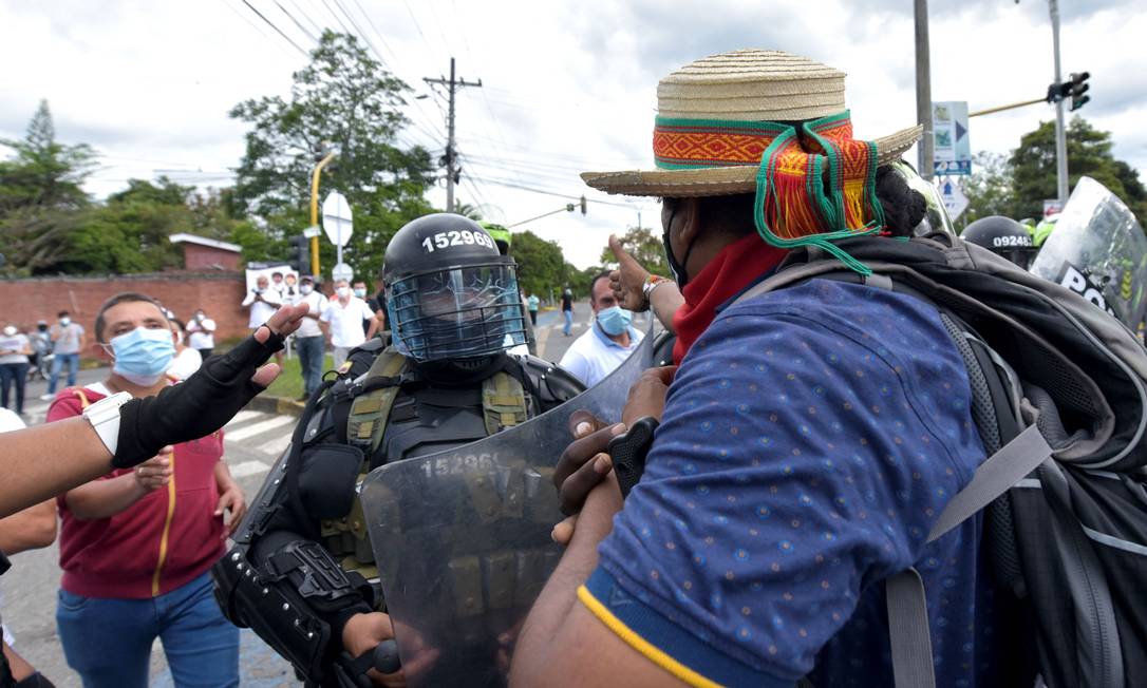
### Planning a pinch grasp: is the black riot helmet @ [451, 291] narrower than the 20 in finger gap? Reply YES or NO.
YES

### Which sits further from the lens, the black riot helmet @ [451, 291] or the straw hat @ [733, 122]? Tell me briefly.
Probably the black riot helmet.

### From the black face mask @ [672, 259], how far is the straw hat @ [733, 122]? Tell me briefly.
Around 6.0 in, point to point.

